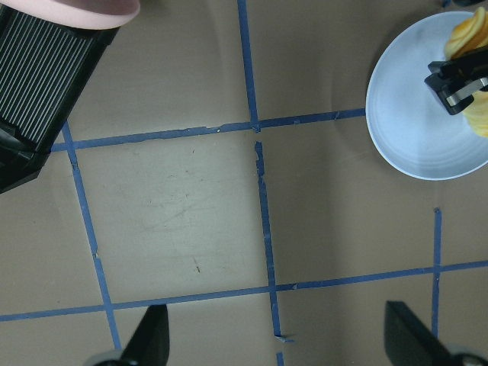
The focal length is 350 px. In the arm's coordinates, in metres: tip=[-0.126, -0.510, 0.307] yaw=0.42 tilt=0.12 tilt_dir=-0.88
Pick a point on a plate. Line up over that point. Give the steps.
Plate: pixel (412, 114)
Where the gripper would land: (249, 175)
Gap right in the image ≈ 0.209 m
Gap up in the image ≈ 0.072 m
Image right, in the arm's axes = (cos(yaw), sin(yaw)) = (cos(0.42), sin(0.42)) = (0.913, 0.408)
Image up, in the arm's axes = (-sin(yaw), cos(yaw)) = (-0.408, 0.913)
Move = gap right × image right + gap up × image up = 0.209 × (0.913, 0.408) + 0.072 × (-0.408, 0.913) = (0.161, 0.151) m
Goal = tip + move = (-0.126, -0.510) + (0.161, 0.151) = (0.035, -0.359) m
Length of the move = √(0.161² + 0.151²) = 0.221 m
Lined up to begin with (within 0.02 m)? 0.221 ≥ 0.02, so no
